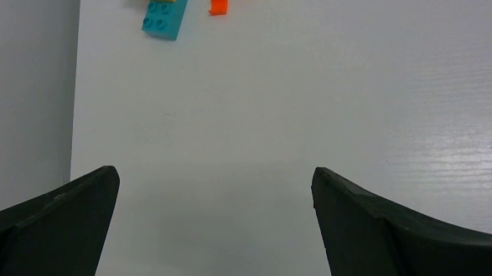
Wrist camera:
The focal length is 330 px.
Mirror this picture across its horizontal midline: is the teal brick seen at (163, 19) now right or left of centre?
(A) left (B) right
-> (A)
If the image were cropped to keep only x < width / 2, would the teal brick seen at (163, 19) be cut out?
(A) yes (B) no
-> (B)
